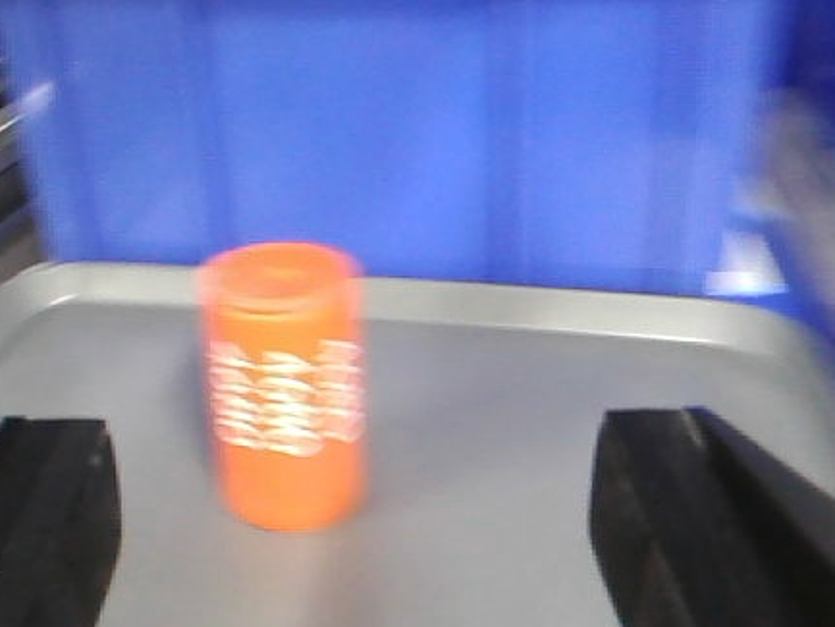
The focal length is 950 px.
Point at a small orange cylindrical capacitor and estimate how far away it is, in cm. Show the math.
Position in the image: (284, 386)
Edge pixels: (277, 244), (292, 531)
Span in the image = √((292 − 277)² + (531 − 244)²) = 287 px
Actual span ≈ 9.3 cm
Depth = focal length × actual span / span in the image = 950 × 9.3 / 287 = 30.8 cm
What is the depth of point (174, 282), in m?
0.453
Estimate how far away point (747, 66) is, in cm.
37.7
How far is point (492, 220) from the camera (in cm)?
42.8
